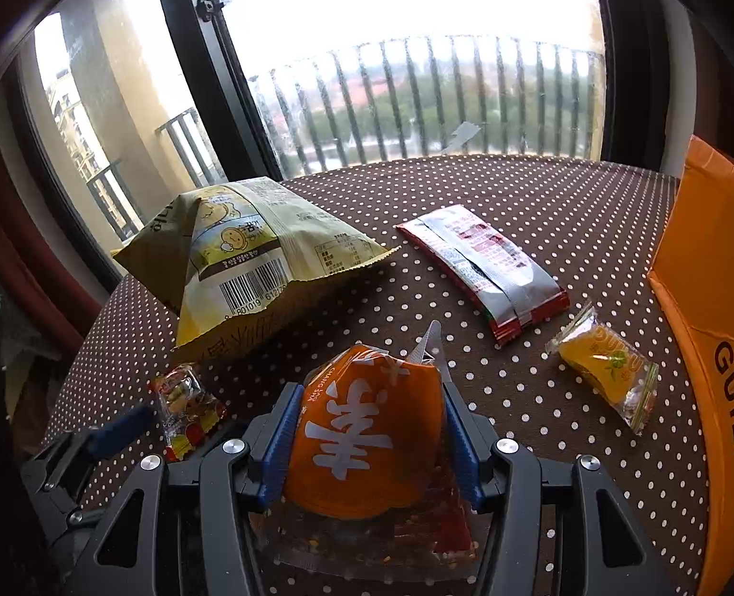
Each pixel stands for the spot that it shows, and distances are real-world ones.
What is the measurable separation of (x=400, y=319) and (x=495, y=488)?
0.382ft

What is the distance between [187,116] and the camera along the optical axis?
58.47 inches

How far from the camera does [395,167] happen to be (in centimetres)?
32.6

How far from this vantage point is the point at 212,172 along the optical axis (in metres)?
1.85

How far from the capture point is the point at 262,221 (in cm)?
15.9

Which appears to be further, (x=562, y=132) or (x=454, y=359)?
(x=562, y=132)

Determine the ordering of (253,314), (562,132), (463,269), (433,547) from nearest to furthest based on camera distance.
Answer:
(433,547) → (253,314) → (463,269) → (562,132)

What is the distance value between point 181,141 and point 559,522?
7.966ft

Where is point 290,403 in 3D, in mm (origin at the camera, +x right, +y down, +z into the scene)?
(-27, 37, 97)

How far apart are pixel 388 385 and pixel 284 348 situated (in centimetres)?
9.9

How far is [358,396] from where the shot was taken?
0.09 meters

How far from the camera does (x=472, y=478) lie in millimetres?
66

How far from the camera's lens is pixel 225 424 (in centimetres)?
14.5

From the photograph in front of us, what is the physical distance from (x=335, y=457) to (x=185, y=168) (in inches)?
94.54

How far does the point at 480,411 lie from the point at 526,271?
3.44 inches

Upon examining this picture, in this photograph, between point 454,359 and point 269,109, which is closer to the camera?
point 454,359

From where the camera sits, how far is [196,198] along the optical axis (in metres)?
0.15

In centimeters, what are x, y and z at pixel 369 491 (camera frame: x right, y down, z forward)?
(0.0, 6.4, 8.2)

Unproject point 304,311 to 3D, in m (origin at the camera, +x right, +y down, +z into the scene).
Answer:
(-0.040, 0.008, 0.185)

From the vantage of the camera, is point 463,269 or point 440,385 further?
point 463,269

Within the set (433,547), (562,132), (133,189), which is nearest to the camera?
(433,547)

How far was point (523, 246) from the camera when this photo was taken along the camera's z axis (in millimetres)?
191

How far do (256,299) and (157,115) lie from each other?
2.25 metres
